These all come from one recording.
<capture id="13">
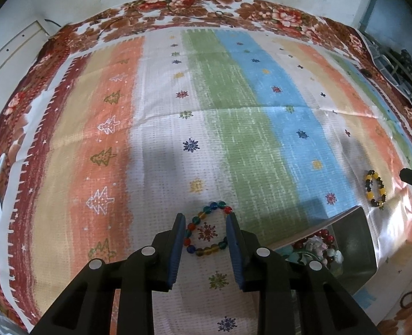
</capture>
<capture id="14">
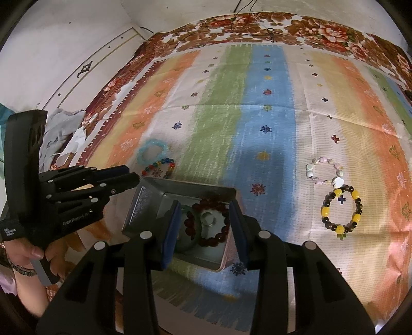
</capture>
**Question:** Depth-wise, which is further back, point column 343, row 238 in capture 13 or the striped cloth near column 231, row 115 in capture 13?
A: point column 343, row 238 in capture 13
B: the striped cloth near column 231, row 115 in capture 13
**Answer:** B: the striped cloth near column 231, row 115 in capture 13

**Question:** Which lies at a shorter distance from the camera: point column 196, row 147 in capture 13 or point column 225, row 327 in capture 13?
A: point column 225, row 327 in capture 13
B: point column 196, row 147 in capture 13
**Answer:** A: point column 225, row 327 in capture 13

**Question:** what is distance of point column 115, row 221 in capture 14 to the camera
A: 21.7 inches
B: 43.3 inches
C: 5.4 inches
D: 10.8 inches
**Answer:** D: 10.8 inches

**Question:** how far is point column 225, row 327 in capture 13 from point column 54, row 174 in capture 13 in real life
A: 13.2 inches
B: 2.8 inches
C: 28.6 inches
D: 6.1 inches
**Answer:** A: 13.2 inches

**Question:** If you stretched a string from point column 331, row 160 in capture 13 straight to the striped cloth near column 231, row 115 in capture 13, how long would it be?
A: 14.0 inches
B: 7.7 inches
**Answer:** B: 7.7 inches

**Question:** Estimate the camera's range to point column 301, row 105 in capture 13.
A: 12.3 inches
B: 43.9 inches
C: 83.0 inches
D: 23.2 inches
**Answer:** A: 12.3 inches

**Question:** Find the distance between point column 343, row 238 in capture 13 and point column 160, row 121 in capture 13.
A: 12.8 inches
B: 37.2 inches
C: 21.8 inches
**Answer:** A: 12.8 inches

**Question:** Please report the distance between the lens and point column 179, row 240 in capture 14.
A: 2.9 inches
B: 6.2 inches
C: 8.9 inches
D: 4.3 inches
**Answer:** C: 8.9 inches

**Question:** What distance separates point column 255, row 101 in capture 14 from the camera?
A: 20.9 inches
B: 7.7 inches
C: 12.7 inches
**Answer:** C: 12.7 inches

